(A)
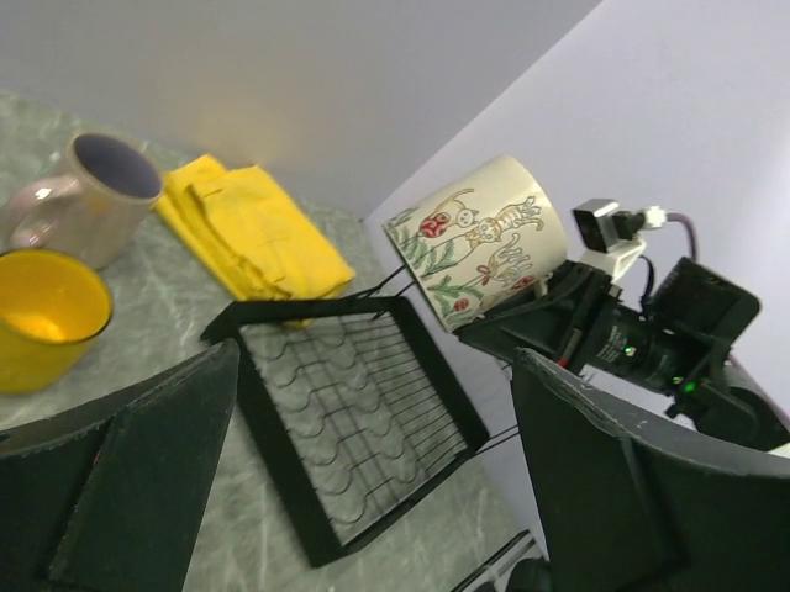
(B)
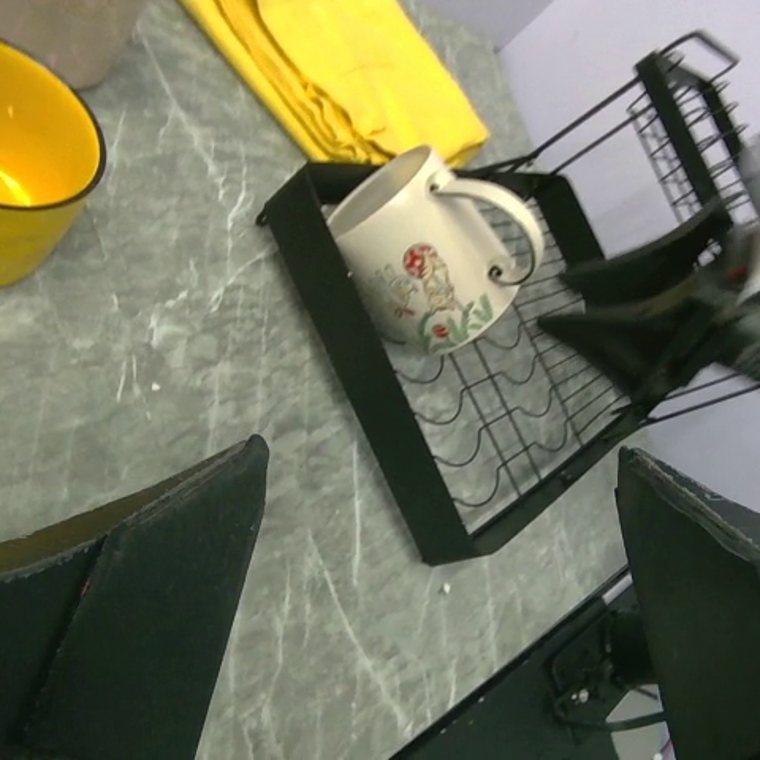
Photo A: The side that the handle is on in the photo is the left.
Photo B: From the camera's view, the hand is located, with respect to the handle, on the left.
